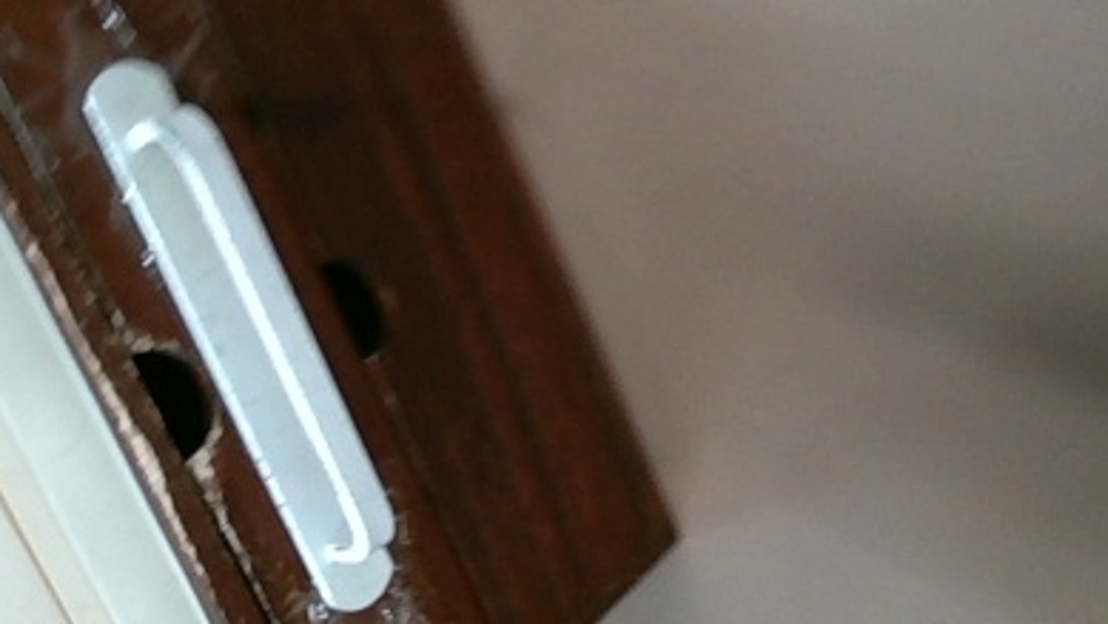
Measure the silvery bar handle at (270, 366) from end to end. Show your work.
Real size ≈ 21.1 cm
Opposite edges: (120, 61), (381, 593)
Apparent size = √((381 − 120)² + (593 − 61)²) = 593 px
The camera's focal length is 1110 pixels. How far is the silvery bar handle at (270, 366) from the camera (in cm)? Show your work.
Depth = focal length × real size / apparent size = 1110 × 21.1 / 593 = 39.5 cm
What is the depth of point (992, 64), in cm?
33.3
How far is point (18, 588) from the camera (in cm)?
34.8
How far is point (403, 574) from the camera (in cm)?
42.5
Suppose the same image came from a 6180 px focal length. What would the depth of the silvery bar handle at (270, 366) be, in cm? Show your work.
Depth = focal length × real size / apparent size = 6180 × 21.1 / 593 = 219.9 cm
